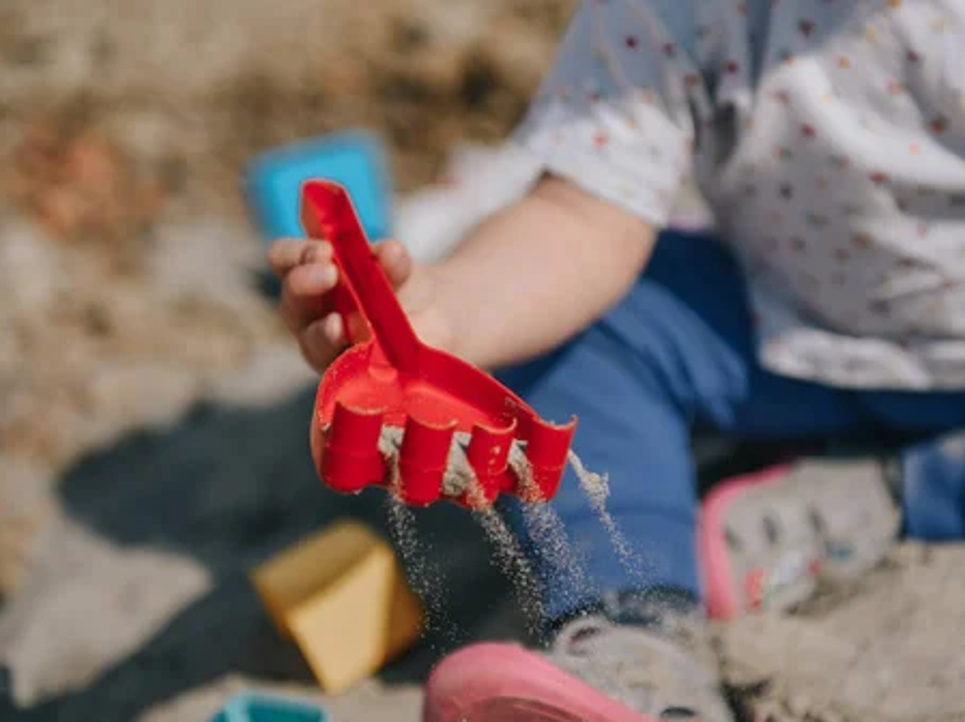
**Question:** Quick one: is the yellow plastic sand mold under 1 inch wide?
**Answer:** No

